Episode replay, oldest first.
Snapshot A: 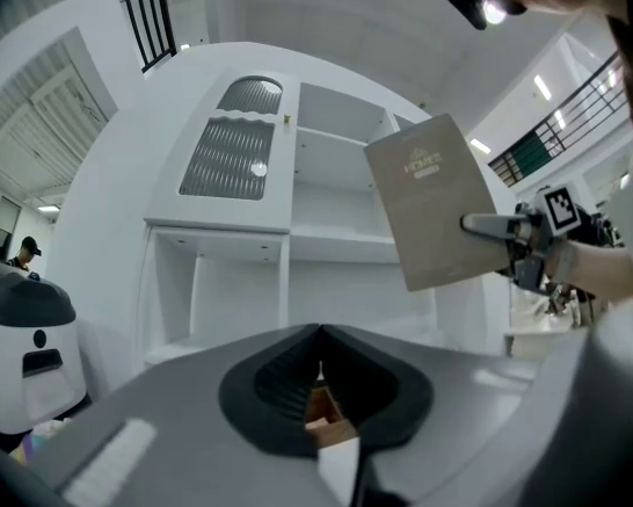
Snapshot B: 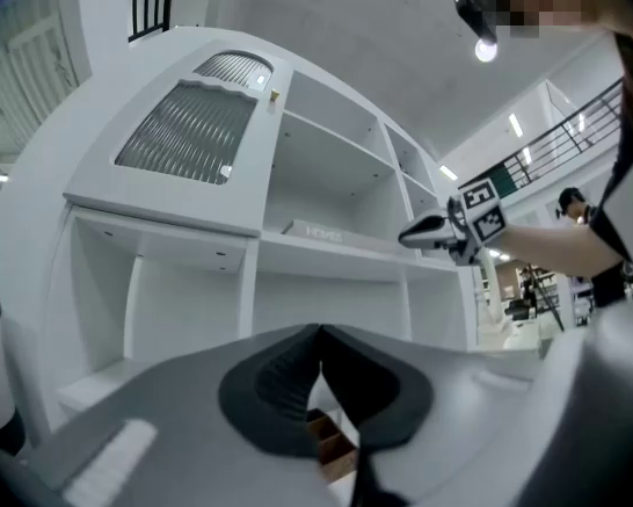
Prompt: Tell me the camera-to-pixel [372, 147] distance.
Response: 62.8 centimetres

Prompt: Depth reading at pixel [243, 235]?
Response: 22.7 centimetres

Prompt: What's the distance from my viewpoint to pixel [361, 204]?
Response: 65.9 centimetres

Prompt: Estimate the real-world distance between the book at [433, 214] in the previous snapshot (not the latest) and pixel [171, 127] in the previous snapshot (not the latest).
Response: 126.2 centimetres

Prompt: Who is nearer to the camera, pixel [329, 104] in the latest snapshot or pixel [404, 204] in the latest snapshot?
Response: Pixel [404, 204] in the latest snapshot

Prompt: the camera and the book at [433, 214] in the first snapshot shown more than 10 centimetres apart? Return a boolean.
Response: True

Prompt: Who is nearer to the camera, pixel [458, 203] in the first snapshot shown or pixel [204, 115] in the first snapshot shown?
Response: Pixel [458, 203] in the first snapshot shown

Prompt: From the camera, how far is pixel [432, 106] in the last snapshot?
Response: 240.7 centimetres

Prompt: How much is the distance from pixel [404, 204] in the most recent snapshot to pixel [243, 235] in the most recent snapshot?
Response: 45.9 centimetres

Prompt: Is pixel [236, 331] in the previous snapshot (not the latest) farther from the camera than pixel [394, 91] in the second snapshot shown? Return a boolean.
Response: False

